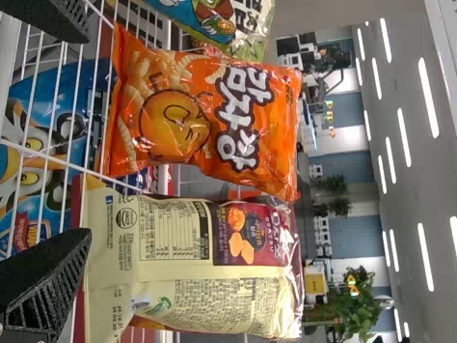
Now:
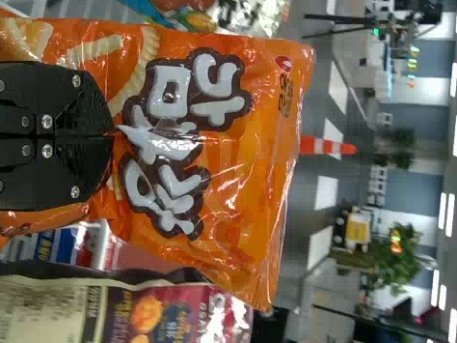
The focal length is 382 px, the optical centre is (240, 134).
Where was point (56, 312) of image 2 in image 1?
[180, 213]
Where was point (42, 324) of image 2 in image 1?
[174, 220]
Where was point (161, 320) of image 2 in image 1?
[245, 223]
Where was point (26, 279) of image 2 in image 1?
[150, 198]
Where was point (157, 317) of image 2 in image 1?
[243, 221]
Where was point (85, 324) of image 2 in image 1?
[200, 221]
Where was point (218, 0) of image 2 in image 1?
[234, 11]
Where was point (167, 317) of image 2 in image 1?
[249, 222]
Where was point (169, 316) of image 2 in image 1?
[250, 221]
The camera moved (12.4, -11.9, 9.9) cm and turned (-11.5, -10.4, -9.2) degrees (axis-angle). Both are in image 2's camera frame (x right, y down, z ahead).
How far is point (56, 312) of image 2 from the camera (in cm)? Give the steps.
Same point in image 1: (180, 213)
Lens distortion: small
Corrected for the turn = (180, 213) rotated by (11.5, 10.4, 9.2) degrees = (245, 130)
Parallax in x = 245 − 56 = 189 px
Pixels from centre = 245 − 240 = 5 px
Depth = (focal length × move right − pixels from centre × move ahead) / parallax = (382 × 12.4 − 5 × 9.9) / 189 = (4736.8 − 49.5) / 189 = 4687.3 / 189 = 24.8 cm
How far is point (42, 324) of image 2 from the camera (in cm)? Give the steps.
Same point in image 1: (174, 220)
Lens distortion: small
Corrected for the turn = (174, 220) rotated by (11.5, 10.4, 9.2) degrees = (238, 136)
Parallax in x = 238 − 42 = 196 px
Pixels from centre = 238 − 240 = -2 px
Depth = (focal length × move right − pixels from centre × move ahead) / parallax = (382 × 12.4 − (-2) × 9.9) / 196 = (4736.8 − (-19.8)) / 196 = 4756.6 / 196 = 24.3 cm
